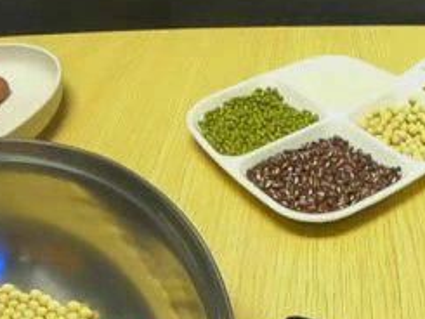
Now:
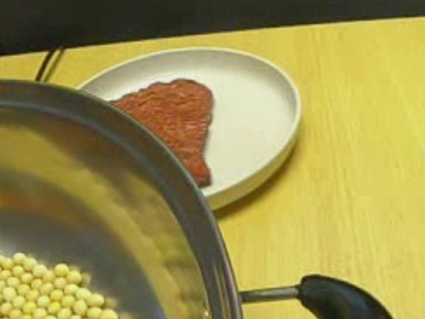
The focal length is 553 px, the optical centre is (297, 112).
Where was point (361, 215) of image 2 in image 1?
hidden
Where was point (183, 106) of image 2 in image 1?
out of view
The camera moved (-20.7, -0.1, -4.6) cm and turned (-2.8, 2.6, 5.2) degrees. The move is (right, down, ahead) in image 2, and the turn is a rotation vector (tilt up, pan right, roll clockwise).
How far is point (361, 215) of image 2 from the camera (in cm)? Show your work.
In image 1: hidden, so can't triangulate
Estimated depth ≈ 36.9 cm
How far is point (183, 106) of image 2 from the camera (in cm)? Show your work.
In image 1: out of view, so can't triangulate
Estimated depth ≈ 44.9 cm
